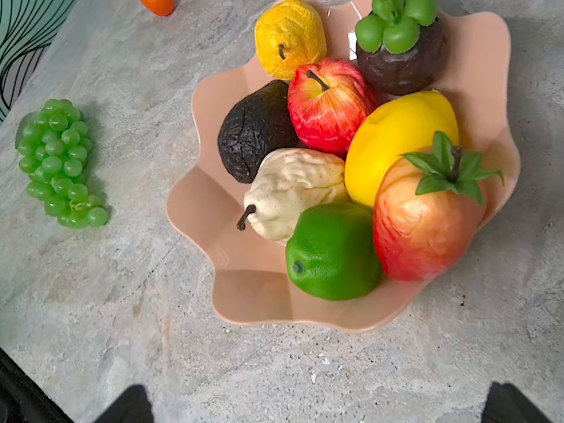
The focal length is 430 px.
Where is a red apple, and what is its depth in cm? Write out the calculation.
Pixel: (326, 104)
Edge pixels: (303, 142), (352, 64)
Span in pixels = sqrt((352 - 303)^2 + (142 - 64)^2) = 92 px
Physical span ≈ 6.0 cm
Depth = focal length * physical span / span in pixels = 430 * 6.0 / 92 = 28.0 cm
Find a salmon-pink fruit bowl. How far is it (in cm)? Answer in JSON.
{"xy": [256, 297], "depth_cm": 26.9}
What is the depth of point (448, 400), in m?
0.246
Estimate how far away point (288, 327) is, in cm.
30.7
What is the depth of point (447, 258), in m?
0.190
